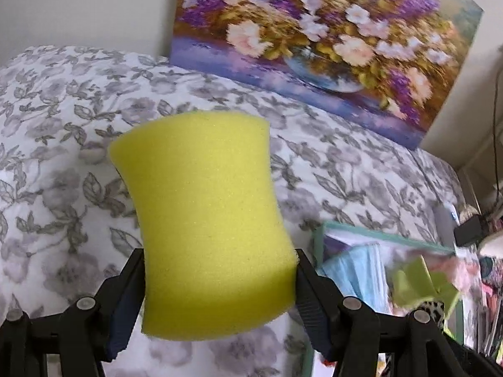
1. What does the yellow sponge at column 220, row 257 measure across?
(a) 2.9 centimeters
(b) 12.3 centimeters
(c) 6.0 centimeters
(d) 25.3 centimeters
(c) 6.0 centimeters
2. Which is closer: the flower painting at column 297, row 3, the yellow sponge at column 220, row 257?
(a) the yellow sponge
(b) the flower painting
(a) the yellow sponge
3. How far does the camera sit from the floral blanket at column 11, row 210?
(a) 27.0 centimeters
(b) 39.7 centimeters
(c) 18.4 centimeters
(a) 27.0 centimeters
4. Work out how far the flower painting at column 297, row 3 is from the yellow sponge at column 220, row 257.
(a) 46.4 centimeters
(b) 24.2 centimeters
(a) 46.4 centimeters
